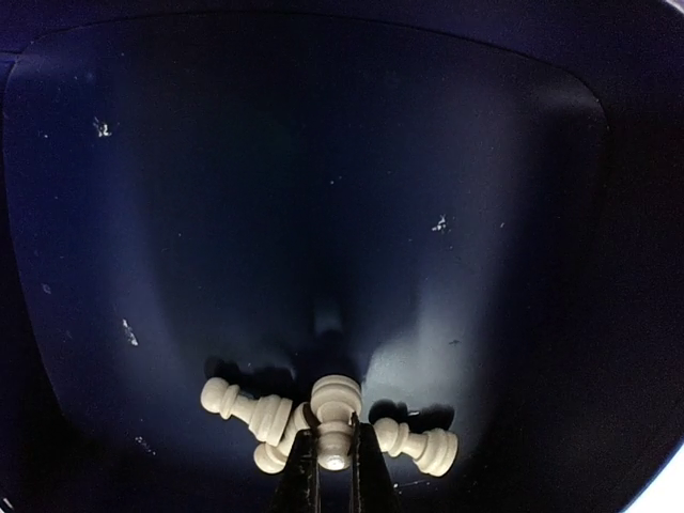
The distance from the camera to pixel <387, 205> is 3.4 inches.
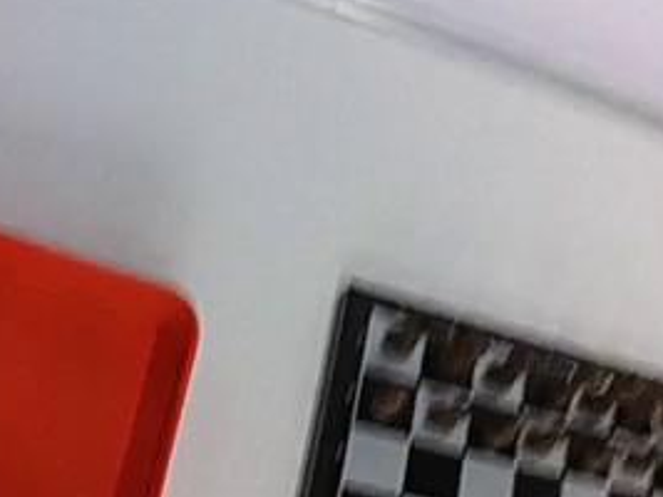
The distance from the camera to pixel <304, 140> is 19.9 inches.
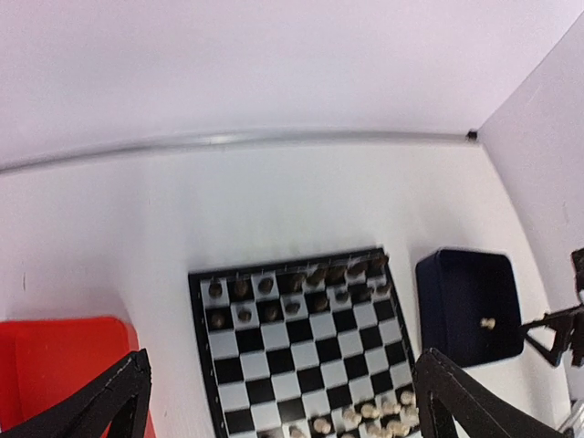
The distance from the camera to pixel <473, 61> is 18.2 inches.
